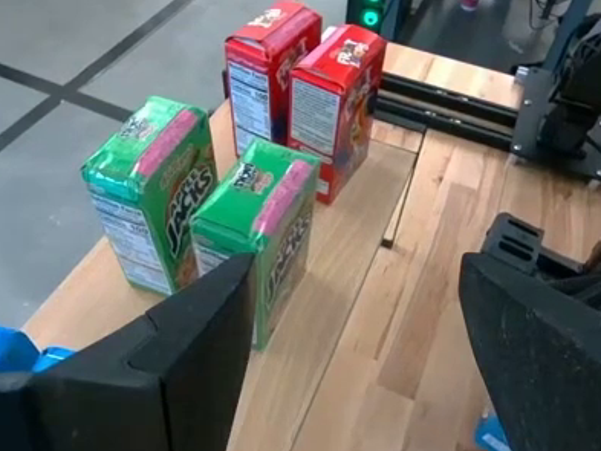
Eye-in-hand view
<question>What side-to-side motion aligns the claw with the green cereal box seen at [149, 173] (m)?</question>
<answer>0.103 metres left.</answer>
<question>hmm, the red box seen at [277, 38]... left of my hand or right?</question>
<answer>Left.</answer>
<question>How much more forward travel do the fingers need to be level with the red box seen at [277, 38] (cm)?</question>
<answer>27.4 centimetres.</answer>
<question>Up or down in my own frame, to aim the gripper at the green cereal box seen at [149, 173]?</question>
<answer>Down.</answer>
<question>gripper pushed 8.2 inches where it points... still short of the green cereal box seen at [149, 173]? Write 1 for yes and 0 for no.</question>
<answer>0</answer>
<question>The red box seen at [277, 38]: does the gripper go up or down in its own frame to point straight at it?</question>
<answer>Up.</answer>
